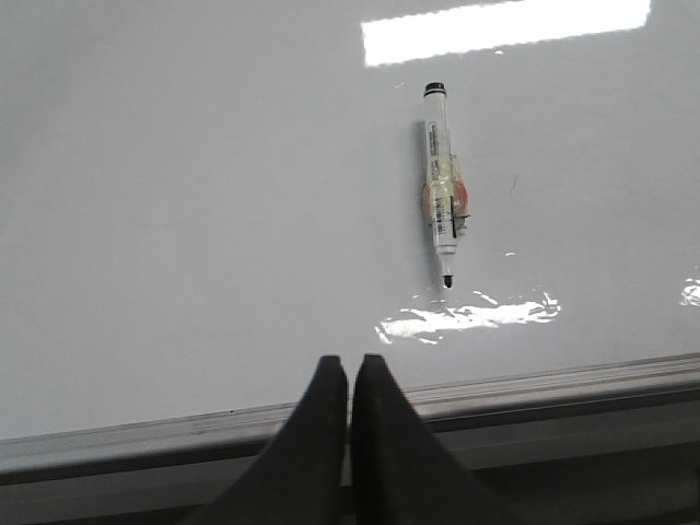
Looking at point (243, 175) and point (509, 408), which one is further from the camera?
point (243, 175)

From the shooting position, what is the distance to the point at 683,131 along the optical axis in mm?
378

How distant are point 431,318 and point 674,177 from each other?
0.19 metres

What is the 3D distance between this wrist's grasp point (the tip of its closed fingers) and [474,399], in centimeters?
23.7

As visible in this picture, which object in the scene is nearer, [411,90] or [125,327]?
[125,327]

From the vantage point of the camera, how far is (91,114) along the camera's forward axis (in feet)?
1.26

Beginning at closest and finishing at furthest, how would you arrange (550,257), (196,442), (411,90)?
(196,442), (550,257), (411,90)

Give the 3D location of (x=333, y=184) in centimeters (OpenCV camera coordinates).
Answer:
(-1.2, -3.9, 37.0)

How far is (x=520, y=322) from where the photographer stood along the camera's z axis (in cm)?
34.6

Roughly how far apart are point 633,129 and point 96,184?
0.37m

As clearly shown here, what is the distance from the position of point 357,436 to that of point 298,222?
27.3cm

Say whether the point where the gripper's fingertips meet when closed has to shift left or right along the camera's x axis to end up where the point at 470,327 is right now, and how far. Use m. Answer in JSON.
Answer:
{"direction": "right", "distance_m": 0.077}

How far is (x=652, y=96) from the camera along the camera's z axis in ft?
1.26

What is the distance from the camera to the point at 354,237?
14.16 inches

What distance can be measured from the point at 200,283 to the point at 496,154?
0.716 feet

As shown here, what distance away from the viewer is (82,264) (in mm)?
354

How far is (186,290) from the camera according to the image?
350mm

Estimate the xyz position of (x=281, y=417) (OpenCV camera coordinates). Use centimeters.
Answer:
(-4.2, 10.7, 32.8)

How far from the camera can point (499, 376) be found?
0.34 m

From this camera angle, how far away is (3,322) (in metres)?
0.34

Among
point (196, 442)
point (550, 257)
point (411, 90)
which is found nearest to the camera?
point (196, 442)

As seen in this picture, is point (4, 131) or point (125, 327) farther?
point (4, 131)

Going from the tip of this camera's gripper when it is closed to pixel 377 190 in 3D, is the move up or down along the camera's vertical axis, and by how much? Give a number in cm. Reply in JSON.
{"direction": "up", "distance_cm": 6.7}

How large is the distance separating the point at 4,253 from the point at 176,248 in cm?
11.0

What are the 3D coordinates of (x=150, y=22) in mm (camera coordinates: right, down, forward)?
(-148, -161, 402)

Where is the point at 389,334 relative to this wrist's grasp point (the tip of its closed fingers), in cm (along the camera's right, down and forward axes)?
(2.5, 2.7, 22.7)

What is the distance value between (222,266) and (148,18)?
199mm
